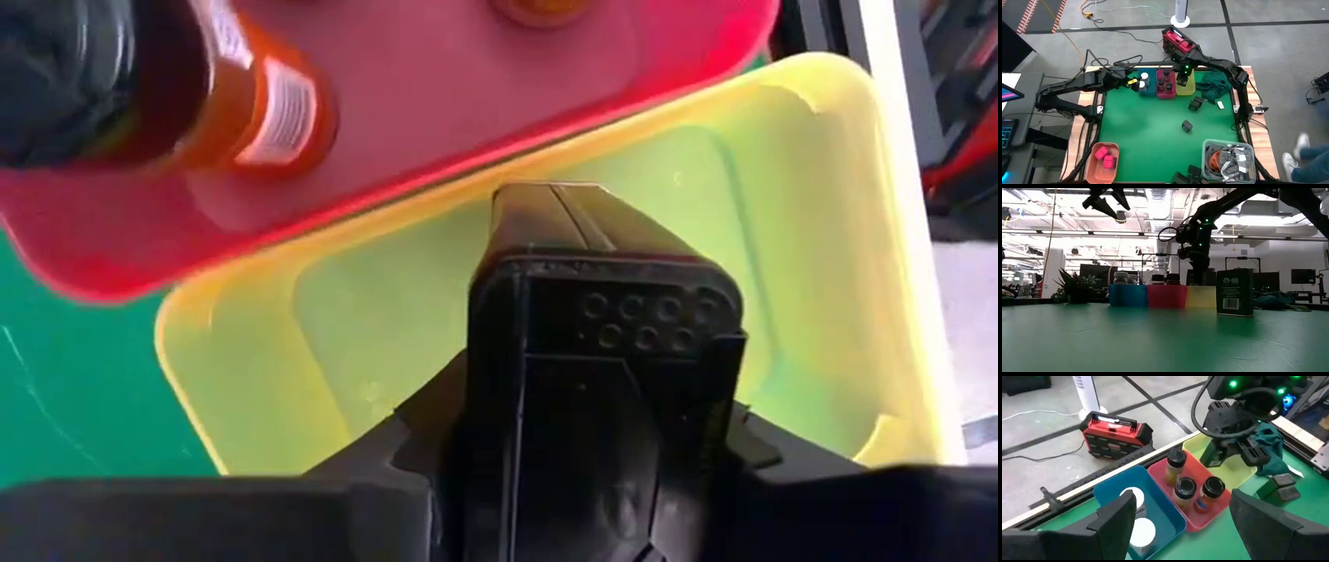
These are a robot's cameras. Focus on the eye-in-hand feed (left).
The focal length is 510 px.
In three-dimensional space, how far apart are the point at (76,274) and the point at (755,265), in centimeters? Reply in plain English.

Straight-line distance, the point at (76,274) to the point at (755,265): 20.9 centimeters.

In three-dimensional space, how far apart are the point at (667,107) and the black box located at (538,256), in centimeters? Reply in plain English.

Straight-line distance, the point at (667,107) to the black box located at (538,256): 7.3 centimeters.

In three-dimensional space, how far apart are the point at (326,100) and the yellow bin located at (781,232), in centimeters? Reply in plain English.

Straight-line distance, the point at (326,100) to the yellow bin located at (781,232): 15.8 centimeters.

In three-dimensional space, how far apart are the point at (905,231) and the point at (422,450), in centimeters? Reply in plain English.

Straight-line distance, the point at (905,231) to the point at (422,450): 13.9 centimeters.

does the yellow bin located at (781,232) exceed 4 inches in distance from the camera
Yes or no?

yes

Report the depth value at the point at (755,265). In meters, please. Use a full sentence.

The distance between the lens and the point at (755,265) is 0.189 meters.

